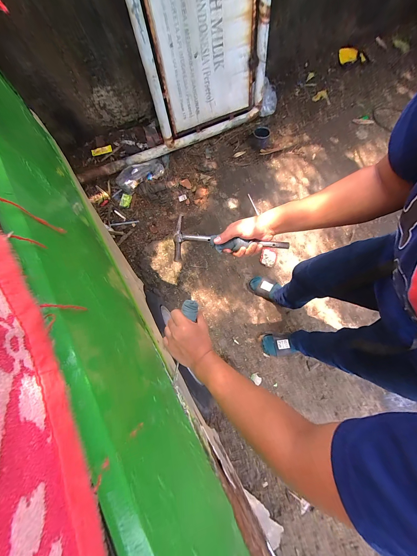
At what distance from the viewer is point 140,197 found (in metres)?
1.314

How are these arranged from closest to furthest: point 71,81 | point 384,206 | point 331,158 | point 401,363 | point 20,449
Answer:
point 20,449, point 384,206, point 401,363, point 71,81, point 331,158

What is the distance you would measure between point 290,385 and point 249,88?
164.6 cm

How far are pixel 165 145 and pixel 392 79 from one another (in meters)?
1.593

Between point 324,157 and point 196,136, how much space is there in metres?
0.808

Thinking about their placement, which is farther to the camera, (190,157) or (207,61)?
(190,157)

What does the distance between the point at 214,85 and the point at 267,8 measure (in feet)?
1.175

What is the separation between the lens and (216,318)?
118.2cm

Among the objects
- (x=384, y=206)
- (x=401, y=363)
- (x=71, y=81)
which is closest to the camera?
(x=384, y=206)

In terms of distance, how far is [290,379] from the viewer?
112.1cm

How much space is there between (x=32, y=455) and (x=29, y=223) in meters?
0.289

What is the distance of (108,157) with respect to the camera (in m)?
1.324

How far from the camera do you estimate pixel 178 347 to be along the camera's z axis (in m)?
0.438

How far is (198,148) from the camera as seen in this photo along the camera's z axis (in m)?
1.368

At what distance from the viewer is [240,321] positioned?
1.183 meters

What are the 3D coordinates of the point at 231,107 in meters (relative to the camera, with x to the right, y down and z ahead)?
(0.136, -1.034, 1.313)

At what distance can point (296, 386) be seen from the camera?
1111 millimetres

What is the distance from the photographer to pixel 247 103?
4.351 feet

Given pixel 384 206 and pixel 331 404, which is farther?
pixel 331 404

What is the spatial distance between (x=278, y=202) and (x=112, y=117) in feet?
3.594

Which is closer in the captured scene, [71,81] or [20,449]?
[20,449]

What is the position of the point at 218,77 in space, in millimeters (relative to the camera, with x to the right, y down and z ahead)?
(52, -1075, 1153)

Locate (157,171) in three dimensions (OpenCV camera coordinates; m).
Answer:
(-0.315, -0.653, 1.331)
